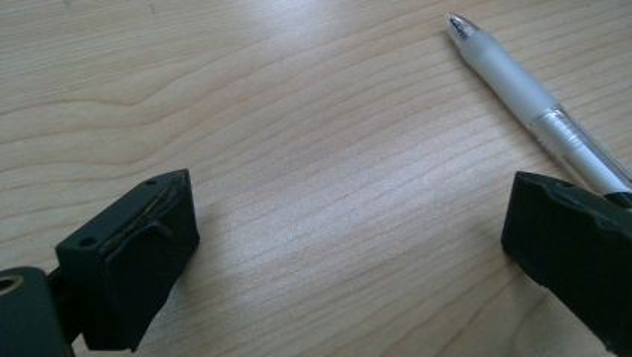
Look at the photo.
i need the depth for the pen at (x=537, y=119)
Report lengths in millimeters. -> about 103 mm
Depth order question: does the surface at (x=167, y=206) come after the surface at (x=303, y=48) going away from the camera? -> nope
Give me the range from the camera to the surface at (x=568, y=37). Report lengths in millimeters. -> about 128 mm
Which of these is closer to the viewer: the surface at (x=264, y=292) or the surface at (x=298, y=128)? -> the surface at (x=264, y=292)
From where this photo was taken, how far away is the surface at (x=541, y=58)? Report lengths in millimeters. -> about 124 mm
How much distance lies between the pen at (x=537, y=119) and the surface at (x=264, y=292), point to point? Report lengths in millimeters. -> about 101 mm
Compute the depth of the surface at (x=509, y=89) in camera coordinates. Report lengths in millimeters. -> about 109 mm
Distance, the surface at (x=541, y=58) to the surface at (x=167, y=206)? Report lengths in millimeters. -> about 141 mm
